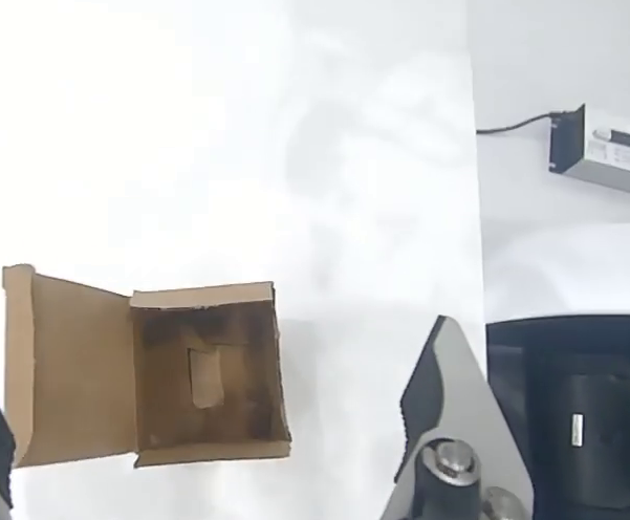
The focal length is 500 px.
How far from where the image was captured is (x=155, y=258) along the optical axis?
13.49 inches

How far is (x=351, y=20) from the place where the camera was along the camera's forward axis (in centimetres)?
44.0

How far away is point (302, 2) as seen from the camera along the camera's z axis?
0.437 m

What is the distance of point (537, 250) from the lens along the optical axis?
30.52 inches

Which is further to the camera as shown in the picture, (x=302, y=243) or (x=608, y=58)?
(x=608, y=58)

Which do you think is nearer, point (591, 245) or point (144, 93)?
point (144, 93)

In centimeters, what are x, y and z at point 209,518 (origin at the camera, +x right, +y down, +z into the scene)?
(-6.2, 16.1, 29.5)

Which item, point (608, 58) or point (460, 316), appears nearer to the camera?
point (460, 316)

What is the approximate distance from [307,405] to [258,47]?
282mm

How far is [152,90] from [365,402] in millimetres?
280

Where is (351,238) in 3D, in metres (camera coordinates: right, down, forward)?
(0.025, -0.015, 0.380)

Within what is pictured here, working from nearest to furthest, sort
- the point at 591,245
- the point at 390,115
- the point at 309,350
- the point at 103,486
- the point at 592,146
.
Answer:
the point at 103,486 < the point at 309,350 < the point at 390,115 < the point at 591,245 < the point at 592,146

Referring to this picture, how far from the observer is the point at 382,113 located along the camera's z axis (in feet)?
1.371

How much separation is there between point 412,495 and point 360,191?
321 mm

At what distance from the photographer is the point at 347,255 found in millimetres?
375

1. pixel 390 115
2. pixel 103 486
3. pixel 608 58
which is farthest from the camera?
pixel 608 58

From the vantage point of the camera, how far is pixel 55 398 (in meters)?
0.177

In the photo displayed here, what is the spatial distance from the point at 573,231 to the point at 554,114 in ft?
1.891

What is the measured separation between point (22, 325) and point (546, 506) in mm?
790

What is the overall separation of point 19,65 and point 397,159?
1.001 ft

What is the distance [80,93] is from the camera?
0.368 metres

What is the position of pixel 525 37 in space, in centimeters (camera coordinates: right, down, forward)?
(48.2, -52.1, 133.5)

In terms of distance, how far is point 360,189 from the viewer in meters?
0.394
